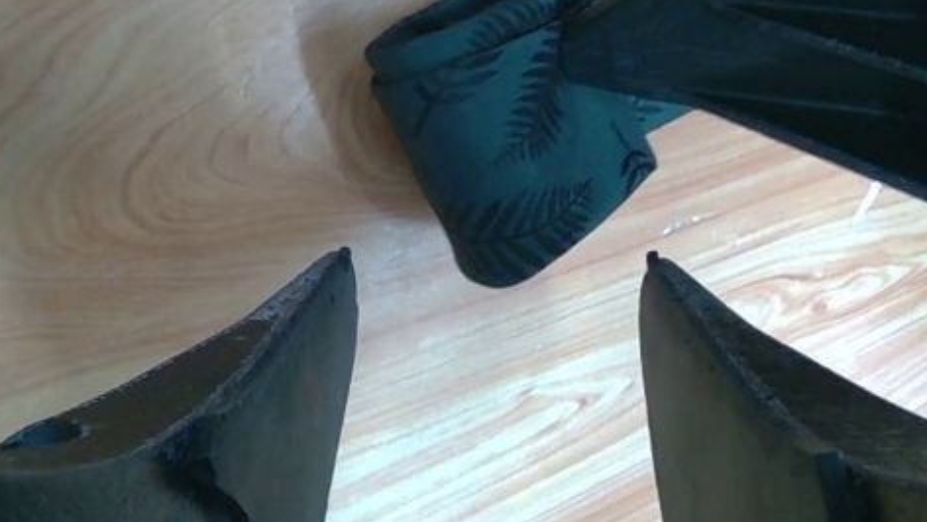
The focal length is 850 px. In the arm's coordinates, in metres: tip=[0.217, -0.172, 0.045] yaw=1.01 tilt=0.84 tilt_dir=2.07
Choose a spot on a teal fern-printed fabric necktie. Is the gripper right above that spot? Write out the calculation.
Teal fern-printed fabric necktie: pixel (523, 140)
Going straight down, the gripper lands at: (472, 257)
Error right in the image ≈ 0.011 m
Error up in the image ≈ 0.021 m
Image right, in the arm's axes = (cos(yaw), sin(yaw)) = (cos(1.01), sin(1.01)) = (0.532, 0.847)
Image up, in the arm's axes = (-sin(yaw), cos(yaw)) = (-0.847, 0.532)
Move = error right × image right + error up × image up = 0.011 × (0.532, 0.847) + 0.021 × (-0.847, 0.532) = (-0.012, 0.020) m
New position = tip + move = (0.217, -0.172) + (-0.012, 0.020) = (0.205, -0.152) m
Distance to move = √((-0.012)² + 0.020²) = 0.023 m
Lined up (within 0.02 m)? 0.023 ≥ 0.02, so no
